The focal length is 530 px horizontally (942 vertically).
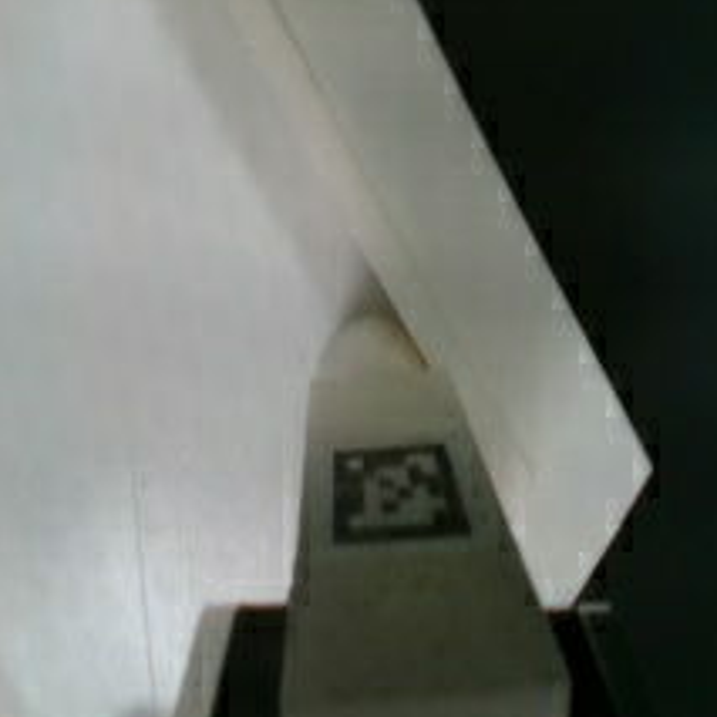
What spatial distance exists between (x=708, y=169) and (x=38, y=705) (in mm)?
202

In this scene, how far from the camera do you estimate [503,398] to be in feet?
0.384

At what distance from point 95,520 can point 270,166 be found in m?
0.072

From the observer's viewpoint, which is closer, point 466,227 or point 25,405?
point 466,227

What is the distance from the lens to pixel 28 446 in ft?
0.465

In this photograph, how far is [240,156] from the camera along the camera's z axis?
13.2cm

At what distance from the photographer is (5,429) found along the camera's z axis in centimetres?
14.1

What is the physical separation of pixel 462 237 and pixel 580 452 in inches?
1.57

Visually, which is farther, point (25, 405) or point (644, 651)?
point (644, 651)

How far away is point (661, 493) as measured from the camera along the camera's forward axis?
15.3cm

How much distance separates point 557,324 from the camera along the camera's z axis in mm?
115

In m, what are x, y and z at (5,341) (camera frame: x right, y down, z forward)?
(-0.090, -0.002, 0.137)

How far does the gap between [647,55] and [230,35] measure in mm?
104

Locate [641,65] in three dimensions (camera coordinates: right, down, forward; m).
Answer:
(0.072, -0.042, 0.135)

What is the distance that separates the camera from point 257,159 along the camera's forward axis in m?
0.132

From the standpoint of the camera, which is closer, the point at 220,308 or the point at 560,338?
the point at 560,338

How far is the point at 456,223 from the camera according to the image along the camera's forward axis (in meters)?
0.111

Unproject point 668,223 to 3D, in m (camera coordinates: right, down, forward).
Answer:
(0.083, -0.020, 0.141)

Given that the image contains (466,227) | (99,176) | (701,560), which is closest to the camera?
(466,227)

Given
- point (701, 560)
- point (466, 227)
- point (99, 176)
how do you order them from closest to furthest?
point (466, 227) → point (99, 176) → point (701, 560)

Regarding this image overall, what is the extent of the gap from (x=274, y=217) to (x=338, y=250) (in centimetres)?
1.7

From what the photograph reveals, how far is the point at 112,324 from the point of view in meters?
0.137

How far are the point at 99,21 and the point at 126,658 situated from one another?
0.096 meters
